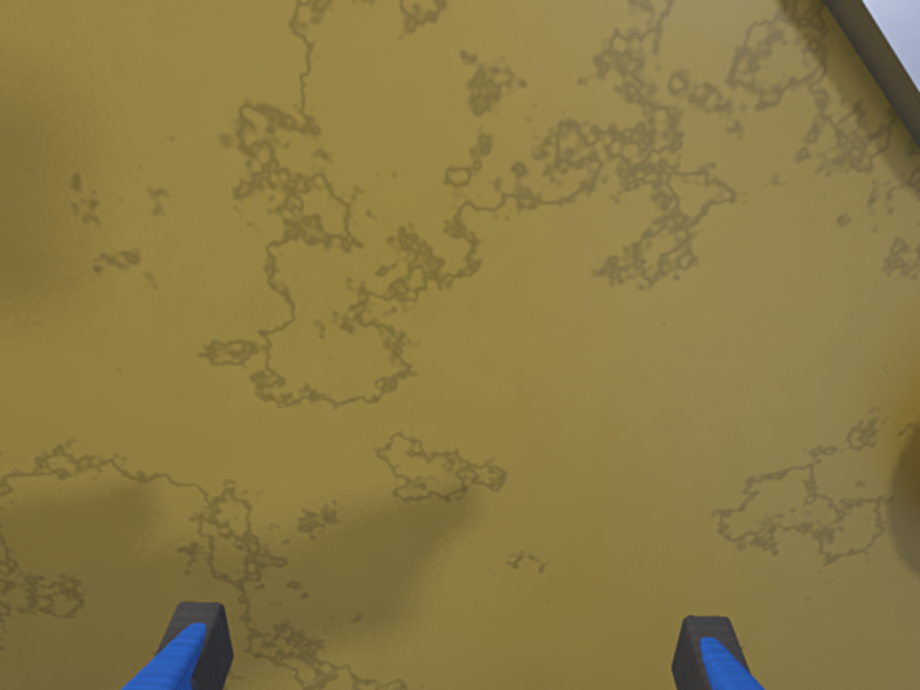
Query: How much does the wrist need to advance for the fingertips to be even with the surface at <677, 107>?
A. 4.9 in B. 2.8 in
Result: B. 2.8 in
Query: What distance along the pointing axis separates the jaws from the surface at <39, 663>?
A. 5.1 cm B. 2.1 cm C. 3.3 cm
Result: A. 5.1 cm
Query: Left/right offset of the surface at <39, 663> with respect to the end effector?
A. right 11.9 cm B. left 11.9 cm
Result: B. left 11.9 cm
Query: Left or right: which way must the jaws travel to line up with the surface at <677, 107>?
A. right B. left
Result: A. right
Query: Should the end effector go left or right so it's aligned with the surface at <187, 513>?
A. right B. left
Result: B. left
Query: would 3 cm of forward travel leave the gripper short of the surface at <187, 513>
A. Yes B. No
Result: A. Yes
